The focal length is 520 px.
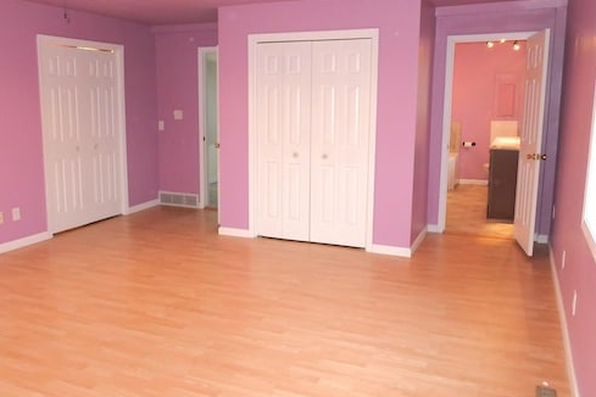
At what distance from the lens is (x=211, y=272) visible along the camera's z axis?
4533 millimetres

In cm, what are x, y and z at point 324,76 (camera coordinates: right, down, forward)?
(26, -119, 505)

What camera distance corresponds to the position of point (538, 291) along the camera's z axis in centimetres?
421

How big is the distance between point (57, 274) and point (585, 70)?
14.1 feet

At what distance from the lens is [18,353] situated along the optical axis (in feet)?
9.93

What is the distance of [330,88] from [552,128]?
7.49 ft

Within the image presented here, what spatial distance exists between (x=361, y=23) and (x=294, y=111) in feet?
3.47

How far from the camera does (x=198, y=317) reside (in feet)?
11.8

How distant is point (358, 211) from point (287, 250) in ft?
2.65

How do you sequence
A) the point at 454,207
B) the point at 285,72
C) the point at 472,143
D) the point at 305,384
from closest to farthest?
the point at 305,384 → the point at 285,72 → the point at 454,207 → the point at 472,143

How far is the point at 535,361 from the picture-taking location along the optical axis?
3114mm

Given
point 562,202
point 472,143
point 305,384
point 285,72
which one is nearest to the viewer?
point 305,384

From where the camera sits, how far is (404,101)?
4807 mm

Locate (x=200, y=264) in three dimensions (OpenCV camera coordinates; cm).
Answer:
(-89, 60, 473)

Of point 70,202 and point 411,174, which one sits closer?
point 411,174

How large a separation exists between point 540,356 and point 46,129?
4932 millimetres

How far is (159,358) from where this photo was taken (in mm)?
3024

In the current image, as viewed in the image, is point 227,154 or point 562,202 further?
point 227,154

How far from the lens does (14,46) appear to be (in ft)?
16.0

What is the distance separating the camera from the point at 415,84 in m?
4.75

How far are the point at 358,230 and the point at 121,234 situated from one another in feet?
8.64

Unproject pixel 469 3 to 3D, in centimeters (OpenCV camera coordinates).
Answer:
(172, -197, 526)

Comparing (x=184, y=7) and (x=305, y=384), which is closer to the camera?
(x=305, y=384)
